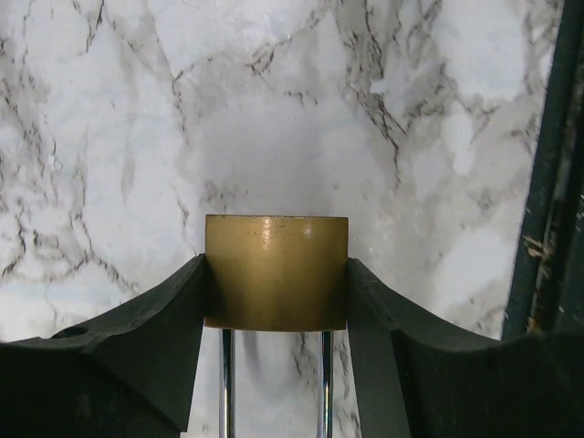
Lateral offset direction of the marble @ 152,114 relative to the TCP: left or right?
In the photo, the marble @ 152,114 is found to the left of the gripper.
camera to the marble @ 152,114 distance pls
The z-distance from the camera to the marble @ 152,114 is 6.1 in.
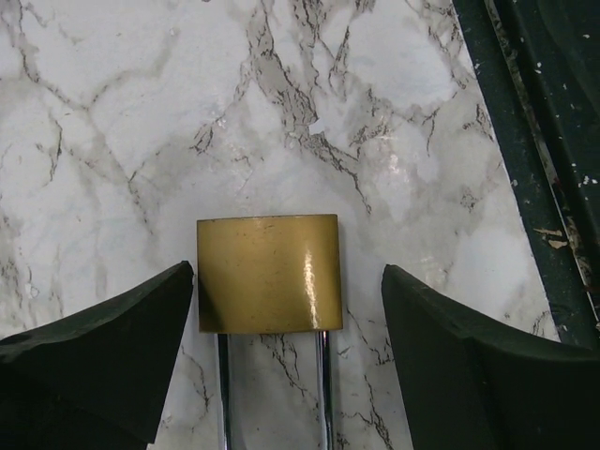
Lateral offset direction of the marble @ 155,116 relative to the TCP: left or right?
In the photo, the marble @ 155,116 is found to the left of the gripper.
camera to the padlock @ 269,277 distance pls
The z-distance from the camera to the padlock @ 269,277 is 5.5 in.
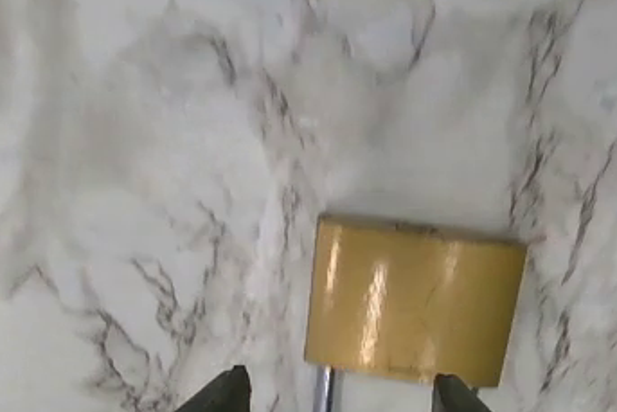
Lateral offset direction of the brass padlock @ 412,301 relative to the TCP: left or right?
In the photo, the brass padlock @ 412,301 is found to the right of the gripper.
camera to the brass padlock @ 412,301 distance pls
The z-distance from the camera to the brass padlock @ 412,301 is 8.6 in.
